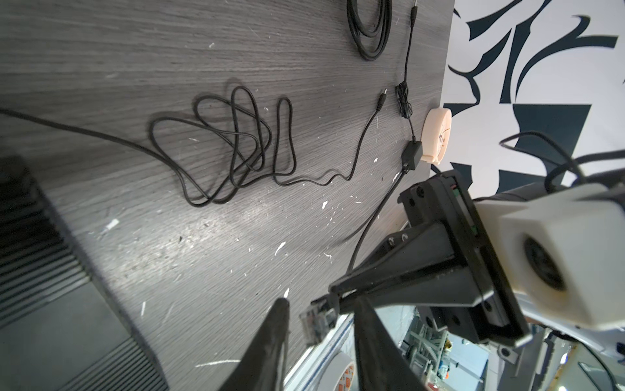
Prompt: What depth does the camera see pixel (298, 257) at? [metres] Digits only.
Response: 0.254

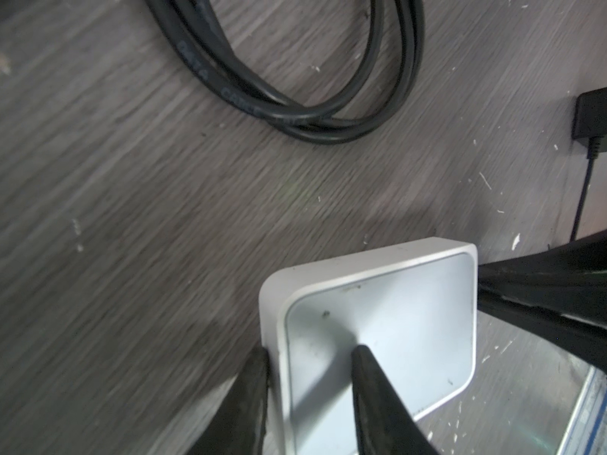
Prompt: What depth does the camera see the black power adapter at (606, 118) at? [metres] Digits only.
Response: 0.182

